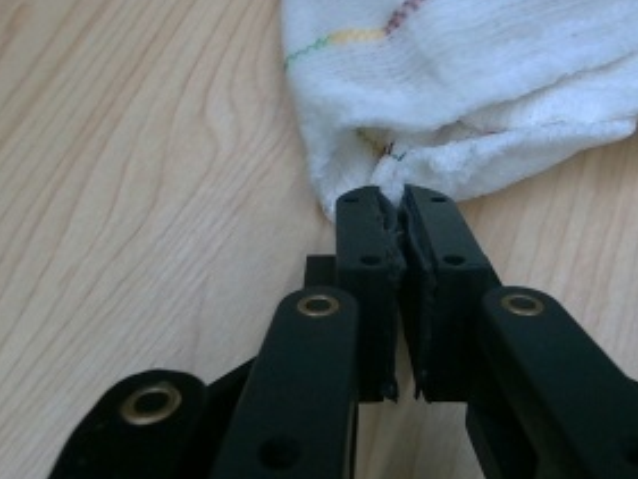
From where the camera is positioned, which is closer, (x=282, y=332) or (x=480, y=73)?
(x=282, y=332)

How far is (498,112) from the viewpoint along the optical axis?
0.11m

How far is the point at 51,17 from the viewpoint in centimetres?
15.2

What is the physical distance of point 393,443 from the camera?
97 millimetres

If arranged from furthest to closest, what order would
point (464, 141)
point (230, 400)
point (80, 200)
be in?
point (80, 200) > point (464, 141) > point (230, 400)

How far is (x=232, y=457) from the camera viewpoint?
0.05 meters

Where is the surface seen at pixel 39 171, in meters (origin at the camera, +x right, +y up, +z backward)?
(-0.070, 0.017, -0.130)

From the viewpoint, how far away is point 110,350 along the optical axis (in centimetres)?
11.0

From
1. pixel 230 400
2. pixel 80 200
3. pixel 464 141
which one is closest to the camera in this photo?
pixel 230 400

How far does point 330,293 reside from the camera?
78 millimetres

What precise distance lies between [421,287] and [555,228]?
0.05 m

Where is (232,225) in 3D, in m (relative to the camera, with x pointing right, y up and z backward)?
(-0.020, 0.003, -0.119)

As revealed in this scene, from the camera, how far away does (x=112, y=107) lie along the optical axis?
5.37 inches

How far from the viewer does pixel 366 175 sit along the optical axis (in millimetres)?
109

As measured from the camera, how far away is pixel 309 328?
0.07m

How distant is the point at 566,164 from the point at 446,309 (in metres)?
0.06

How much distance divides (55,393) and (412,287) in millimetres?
78

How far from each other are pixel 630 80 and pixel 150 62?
0.402 ft

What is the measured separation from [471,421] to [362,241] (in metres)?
0.04

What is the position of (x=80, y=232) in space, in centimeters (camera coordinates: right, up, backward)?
(-5.7, 0.2, -12.2)

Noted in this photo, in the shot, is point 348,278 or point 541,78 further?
point 541,78

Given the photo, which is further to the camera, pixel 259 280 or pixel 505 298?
pixel 259 280

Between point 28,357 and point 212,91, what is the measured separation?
0.255 feet
